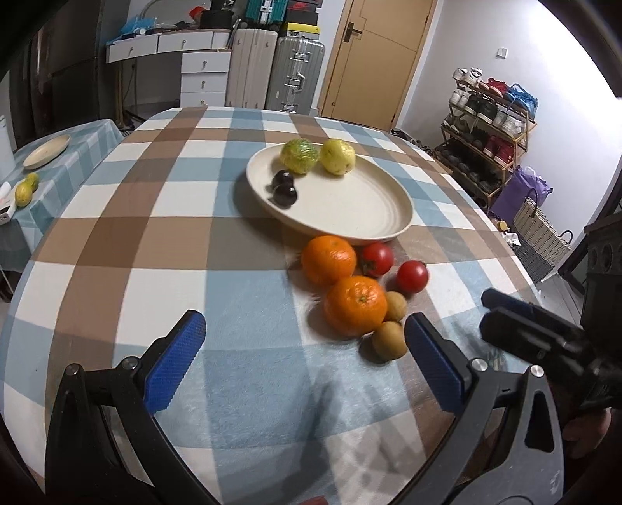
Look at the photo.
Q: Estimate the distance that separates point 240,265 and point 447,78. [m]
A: 2.934
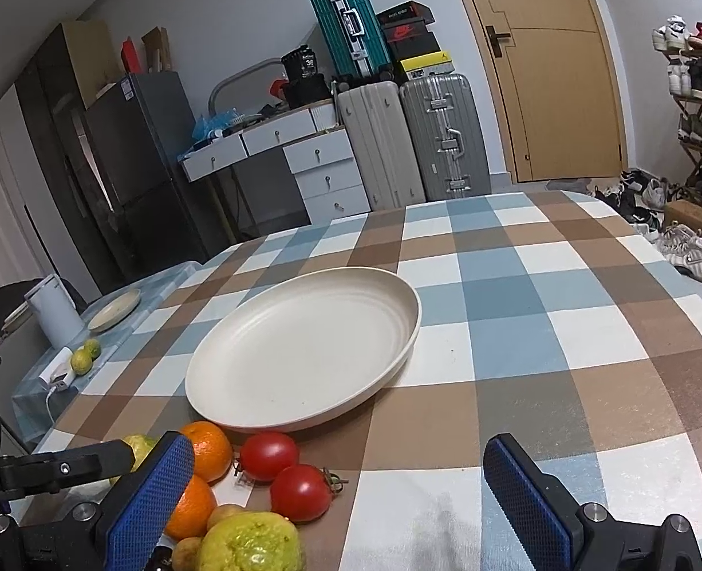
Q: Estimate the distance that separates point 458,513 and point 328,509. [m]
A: 0.067
